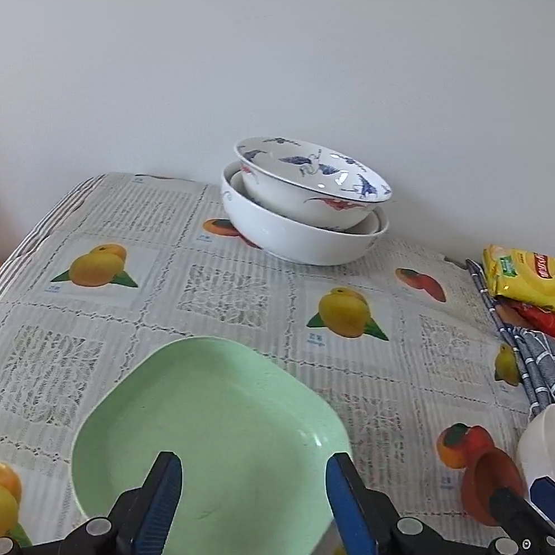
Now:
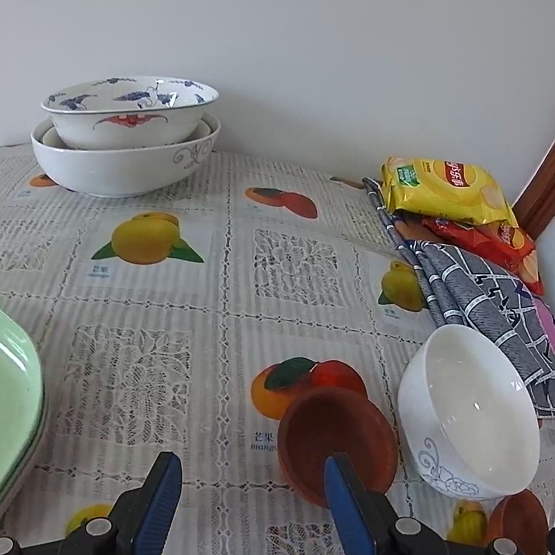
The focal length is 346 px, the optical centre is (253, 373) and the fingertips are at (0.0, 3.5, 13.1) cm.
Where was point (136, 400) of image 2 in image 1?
[372, 454]
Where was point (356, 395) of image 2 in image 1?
[502, 453]
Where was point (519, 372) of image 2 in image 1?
out of view
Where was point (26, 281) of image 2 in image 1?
[249, 337]
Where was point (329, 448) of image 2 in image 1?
[487, 488]
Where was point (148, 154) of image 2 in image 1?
[351, 239]
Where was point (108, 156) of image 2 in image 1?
[313, 231]
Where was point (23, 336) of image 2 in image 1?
[322, 403]
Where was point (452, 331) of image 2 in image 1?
[552, 409]
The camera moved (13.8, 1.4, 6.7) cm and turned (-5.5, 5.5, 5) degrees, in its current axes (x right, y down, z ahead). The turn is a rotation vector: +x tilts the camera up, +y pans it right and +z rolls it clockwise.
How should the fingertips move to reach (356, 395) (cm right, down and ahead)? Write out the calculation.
Same point in image 1: (502, 453)
Lens distortion: too large to triangulate
Depth: about 19.6 cm
Right of the camera: about 6.1 cm
Down from the camera: about 1.3 cm
Offset = (right, down, depth) - fingertips = (6.1, 1.3, 19.6) - (0.0, 3.5, 13.1) = (6.1, -2.2, 6.5) cm
Between the fingers? no
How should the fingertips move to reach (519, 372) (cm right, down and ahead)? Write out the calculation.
Same point in image 1: out of view, so can't triangulate
Depth: about 21.4 cm
Right of the camera: about 21.2 cm
Down from the camera: about -0.1 cm
Offset = (right, down, depth) - fingertips = (21.2, -0.1, 21.4) - (0.0, 3.5, 13.1) = (21.2, -3.6, 8.3) cm
Between the fingers? no
